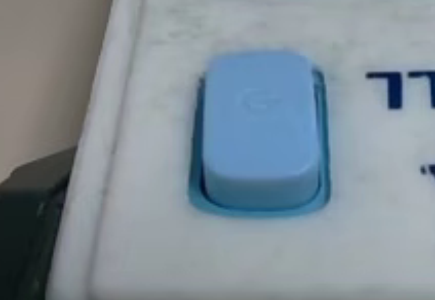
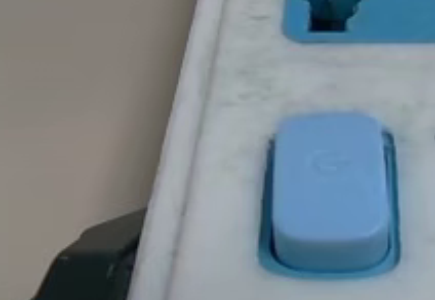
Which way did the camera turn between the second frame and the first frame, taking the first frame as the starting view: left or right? Left.
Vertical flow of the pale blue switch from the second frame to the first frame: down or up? Up.
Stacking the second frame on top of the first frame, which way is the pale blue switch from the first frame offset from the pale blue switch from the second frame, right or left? Left.
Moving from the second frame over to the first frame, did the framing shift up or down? Down.
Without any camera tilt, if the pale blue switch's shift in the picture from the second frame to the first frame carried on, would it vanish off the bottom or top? Top.
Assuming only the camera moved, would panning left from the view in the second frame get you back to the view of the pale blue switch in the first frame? No.
